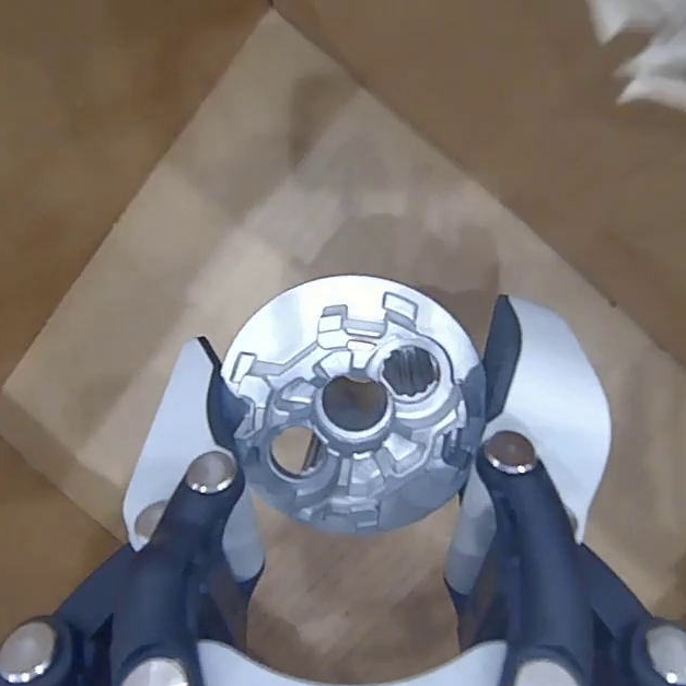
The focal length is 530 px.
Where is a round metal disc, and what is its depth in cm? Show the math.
Position in the image: (347, 421)
Edges: (339, 276), (375, 531)
Size in pixels = sqrt((375 - 339)^2 + (531 - 276)^2) = 258 px
Real size: about 5.2 cm
Distance from the camera = focal length * real size / size in pixels = 530 * 5.2 / 258 = 10.7 cm
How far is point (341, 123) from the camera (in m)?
0.202
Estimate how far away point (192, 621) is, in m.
0.067
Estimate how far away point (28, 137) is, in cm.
14.3
